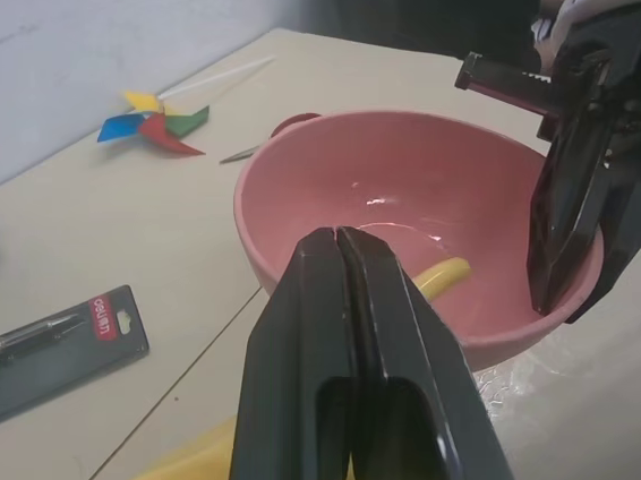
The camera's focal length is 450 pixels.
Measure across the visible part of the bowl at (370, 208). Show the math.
Actual size ≈ 12.4 cm
Edges: (250, 163), (590, 291)
Apparent size = √((590 - 250)² + (291 - 163)²) = 363 px
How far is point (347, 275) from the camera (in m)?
0.075
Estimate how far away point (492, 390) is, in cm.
33.2
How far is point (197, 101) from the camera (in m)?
0.716
